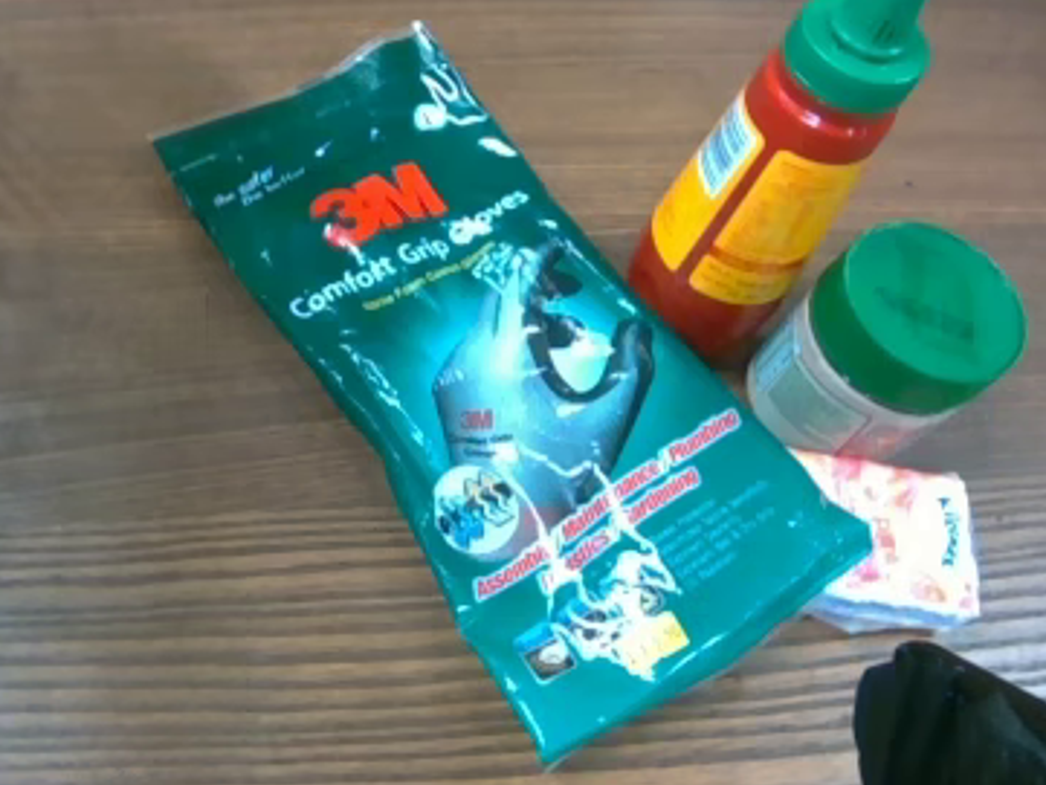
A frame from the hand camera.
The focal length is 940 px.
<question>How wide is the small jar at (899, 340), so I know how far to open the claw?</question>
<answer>Around 61mm</answer>
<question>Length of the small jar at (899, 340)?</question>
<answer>Around 93mm</answer>
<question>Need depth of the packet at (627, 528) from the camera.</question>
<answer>Around 321mm</answer>
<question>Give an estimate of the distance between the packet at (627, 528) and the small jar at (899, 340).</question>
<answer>Around 109mm</answer>
